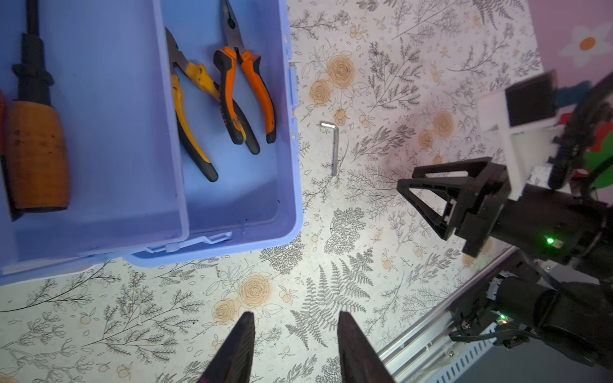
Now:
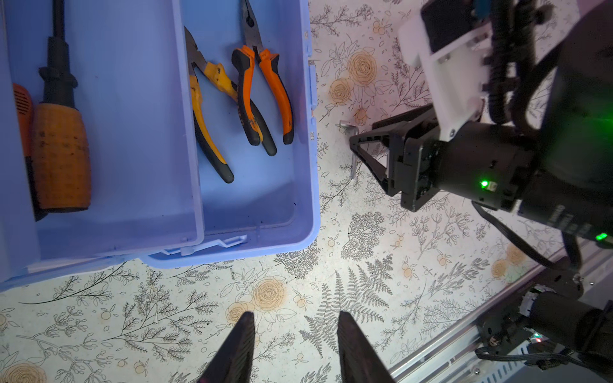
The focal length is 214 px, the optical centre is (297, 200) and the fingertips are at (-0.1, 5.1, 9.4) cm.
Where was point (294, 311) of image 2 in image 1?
[280, 306]
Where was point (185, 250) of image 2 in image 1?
[171, 246]
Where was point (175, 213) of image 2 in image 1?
[158, 211]
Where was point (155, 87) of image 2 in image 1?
[136, 87]
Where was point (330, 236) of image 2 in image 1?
[313, 232]
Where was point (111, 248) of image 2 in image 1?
[93, 247]
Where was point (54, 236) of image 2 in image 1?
[32, 237]
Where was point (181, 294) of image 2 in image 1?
[165, 294]
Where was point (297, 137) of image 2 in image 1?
[279, 136]
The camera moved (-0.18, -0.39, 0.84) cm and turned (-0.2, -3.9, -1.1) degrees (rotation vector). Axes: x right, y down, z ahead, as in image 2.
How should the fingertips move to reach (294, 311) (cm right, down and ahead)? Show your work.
In image 1: (280, 306)
Lens distortion: small
Without the rotation = (280, 306) rotated by (0.2, 3.9, 1.1) degrees = (293, 305)
Disparity in y = 305 - 311 = -6 px, too small to triangulate
Estimated depth ~ 27.3 cm
Right of the camera ~ -0.4 cm
Down from the camera ~ 13.2 cm
Offset = (right, down, depth) - fingertips = (-0.4, 13.2, 27.3) - (-0.1, 5.1, 9.4) = (-0.3, 8.1, 17.9) cm
Between the fingers? no
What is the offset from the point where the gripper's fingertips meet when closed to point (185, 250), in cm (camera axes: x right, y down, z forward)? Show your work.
In image 1: (171, 246)
Lens distortion: small
Without the rotation = (171, 246) rotated by (0.2, 3.9, 1.1) degrees = (189, 241)
Disparity in y = 241 - 250 = -9 px, too small to triangulate
Estimated depth ~ 15.3 cm
Right of the camera ~ -7.9 cm
Down from the camera ~ 3.3 cm
Offset = (right, down, depth) - fingertips = (-7.9, 3.3, 15.3) - (-0.1, 5.1, 9.4) = (-7.8, -1.8, 5.9) cm
Between the fingers? no
